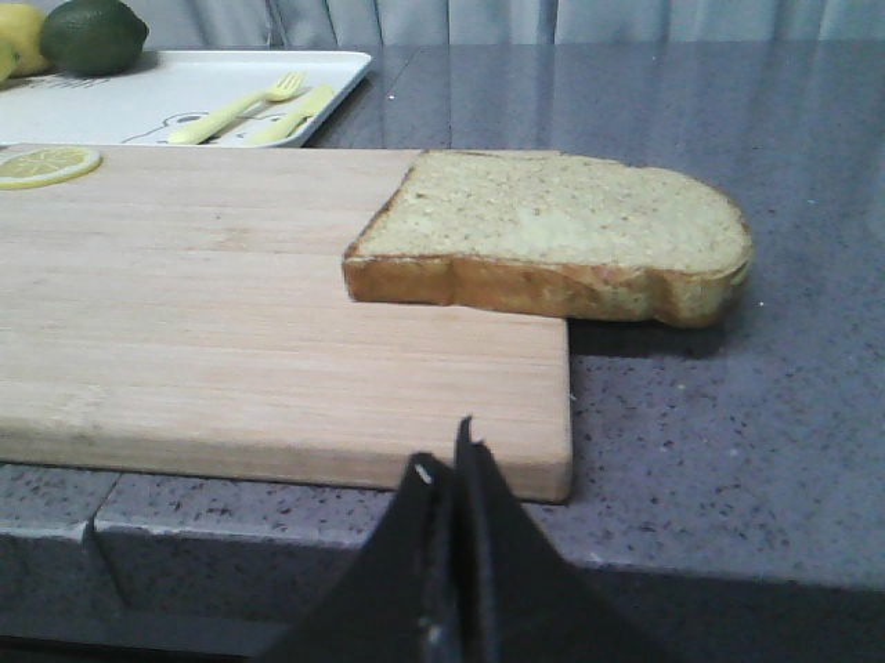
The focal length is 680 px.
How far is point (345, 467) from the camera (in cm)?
18.9
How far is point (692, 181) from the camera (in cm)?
29.6
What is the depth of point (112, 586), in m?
0.19
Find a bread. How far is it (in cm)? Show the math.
Position in the image: (553, 232)
Opposite edges: (373, 221), (751, 250)
Span in pixels = sqrt((751 - 373)^2 + (250 - 221)^2) = 379 px
True span ≈ 13.9 cm
Distance = focal length * true span / span in pixels = 680 * 13.9 / 379 = 24.9 cm
